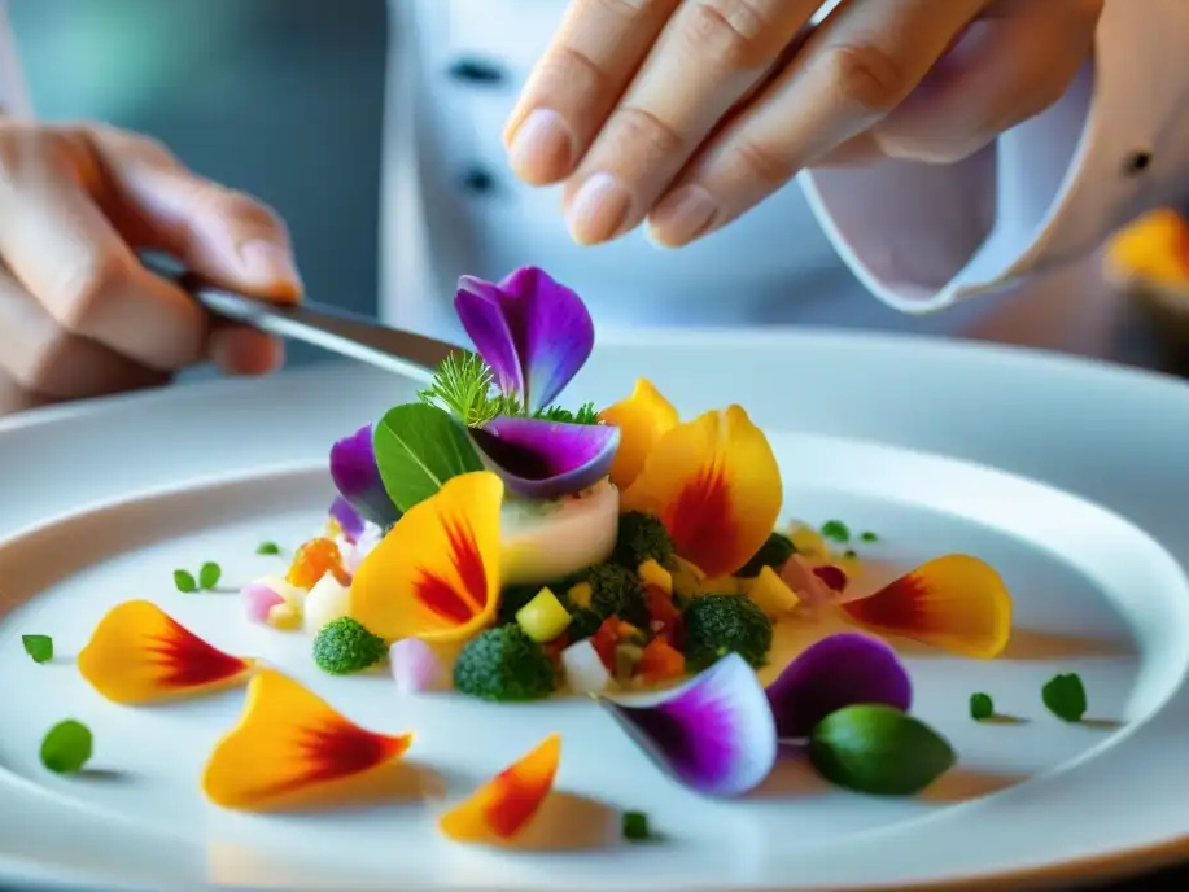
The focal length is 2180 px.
viewer distance to the green leaf garnish located at (878, 750) (cm)	39.4
the broccoli floret located at (503, 667) distance to camera (cm)	44.1
the orange petal located at (291, 748) distance from viewpoint (cm)	40.6
pixel (743, 60)/pixel (816, 668) farther from lens	pixel (743, 60)
